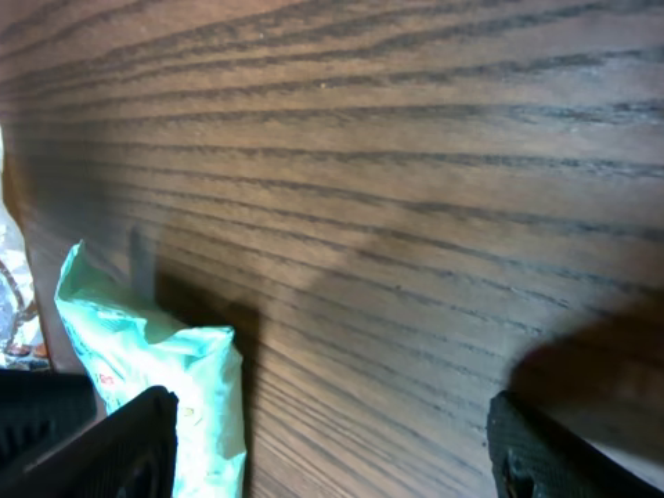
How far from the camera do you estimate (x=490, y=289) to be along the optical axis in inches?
3.56

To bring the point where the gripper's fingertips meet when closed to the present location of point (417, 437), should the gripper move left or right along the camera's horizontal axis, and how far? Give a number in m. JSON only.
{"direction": "right", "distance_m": 0.020}

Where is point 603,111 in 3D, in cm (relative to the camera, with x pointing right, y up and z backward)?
(4.2, 2.1, -6.8)

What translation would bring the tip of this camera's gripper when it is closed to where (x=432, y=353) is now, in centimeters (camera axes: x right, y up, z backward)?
(2.1, 1.0, -1.1)

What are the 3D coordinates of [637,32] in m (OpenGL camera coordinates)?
(0.044, 0.031, -0.062)

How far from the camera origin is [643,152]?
0.067 m

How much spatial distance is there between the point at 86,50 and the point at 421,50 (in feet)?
0.409

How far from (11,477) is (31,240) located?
0.138m

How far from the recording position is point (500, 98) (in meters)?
0.077

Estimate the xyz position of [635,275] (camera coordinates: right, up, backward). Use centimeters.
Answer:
(5.1, -0.5, -7.3)

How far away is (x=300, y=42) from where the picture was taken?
98 millimetres

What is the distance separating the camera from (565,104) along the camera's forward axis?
0.071 m

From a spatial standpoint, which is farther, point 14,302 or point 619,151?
point 14,302

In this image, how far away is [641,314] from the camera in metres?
0.075

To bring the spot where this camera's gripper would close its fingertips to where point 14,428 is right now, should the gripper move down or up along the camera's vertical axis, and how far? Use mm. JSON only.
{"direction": "down", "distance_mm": 28}

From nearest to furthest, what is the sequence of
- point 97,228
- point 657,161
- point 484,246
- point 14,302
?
point 657,161, point 484,246, point 97,228, point 14,302

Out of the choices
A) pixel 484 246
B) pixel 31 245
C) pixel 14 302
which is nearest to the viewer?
pixel 484 246

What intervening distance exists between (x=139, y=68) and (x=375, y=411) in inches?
4.87

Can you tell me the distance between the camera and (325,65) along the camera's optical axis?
96mm

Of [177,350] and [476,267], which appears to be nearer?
[476,267]

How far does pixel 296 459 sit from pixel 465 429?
0.076 m

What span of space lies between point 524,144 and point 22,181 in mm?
245

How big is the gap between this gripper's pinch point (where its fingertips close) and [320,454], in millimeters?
65

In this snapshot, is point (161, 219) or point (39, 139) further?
point (39, 139)

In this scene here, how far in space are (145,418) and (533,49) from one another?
0.290ft

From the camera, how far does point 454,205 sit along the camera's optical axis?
0.089 m

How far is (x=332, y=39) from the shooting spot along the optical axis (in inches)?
3.66
